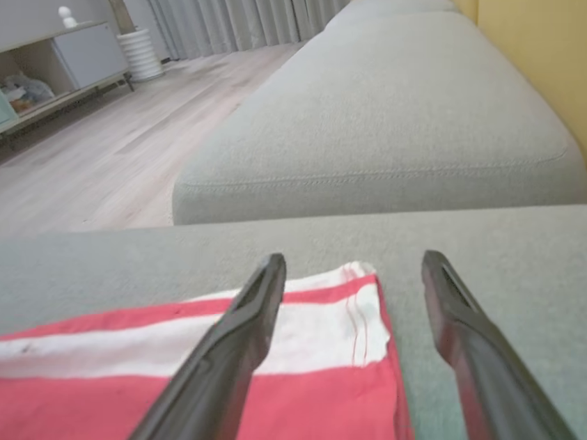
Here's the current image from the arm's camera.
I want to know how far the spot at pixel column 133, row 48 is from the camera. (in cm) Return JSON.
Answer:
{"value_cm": 294.1}
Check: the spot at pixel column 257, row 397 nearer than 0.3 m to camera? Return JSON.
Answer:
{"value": true}
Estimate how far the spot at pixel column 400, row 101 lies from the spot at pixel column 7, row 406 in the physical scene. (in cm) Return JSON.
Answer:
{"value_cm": 50.1}
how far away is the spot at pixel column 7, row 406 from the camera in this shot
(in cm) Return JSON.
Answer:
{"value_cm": 19.0}
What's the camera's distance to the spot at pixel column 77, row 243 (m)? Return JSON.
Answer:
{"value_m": 0.338}
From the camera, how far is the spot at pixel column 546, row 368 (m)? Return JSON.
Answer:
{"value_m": 0.134}
